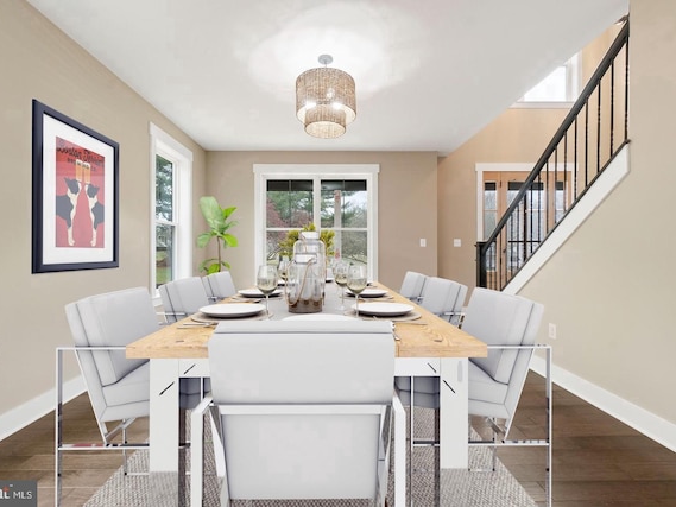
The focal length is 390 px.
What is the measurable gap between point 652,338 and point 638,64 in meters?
1.68

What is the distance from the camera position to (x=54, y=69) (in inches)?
104

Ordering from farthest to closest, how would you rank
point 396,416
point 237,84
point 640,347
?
point 237,84 > point 640,347 > point 396,416

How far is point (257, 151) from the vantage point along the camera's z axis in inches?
231

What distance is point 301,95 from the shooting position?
277 cm

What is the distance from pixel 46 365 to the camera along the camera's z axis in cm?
258

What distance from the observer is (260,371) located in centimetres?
89

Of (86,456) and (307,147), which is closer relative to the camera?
(86,456)

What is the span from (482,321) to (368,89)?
263cm

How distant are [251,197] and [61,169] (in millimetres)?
3286

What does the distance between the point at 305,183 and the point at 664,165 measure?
4550 mm

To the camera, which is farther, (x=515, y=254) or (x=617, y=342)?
(x=515, y=254)

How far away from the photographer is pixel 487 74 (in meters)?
3.35

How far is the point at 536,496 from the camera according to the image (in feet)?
5.43

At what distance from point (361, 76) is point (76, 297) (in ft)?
9.41

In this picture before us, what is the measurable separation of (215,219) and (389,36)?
322cm

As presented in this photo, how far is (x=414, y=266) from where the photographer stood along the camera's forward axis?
19.5 feet

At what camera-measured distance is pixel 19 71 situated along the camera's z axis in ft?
7.71

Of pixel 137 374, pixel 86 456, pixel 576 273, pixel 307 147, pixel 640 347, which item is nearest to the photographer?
pixel 137 374

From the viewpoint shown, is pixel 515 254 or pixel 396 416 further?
pixel 515 254

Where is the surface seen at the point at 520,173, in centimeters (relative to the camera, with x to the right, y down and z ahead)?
(286, -125, 612)

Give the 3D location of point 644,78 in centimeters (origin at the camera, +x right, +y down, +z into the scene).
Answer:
(187, -107, 239)

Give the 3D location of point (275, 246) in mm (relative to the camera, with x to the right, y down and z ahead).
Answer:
(-991, -113, 6129)
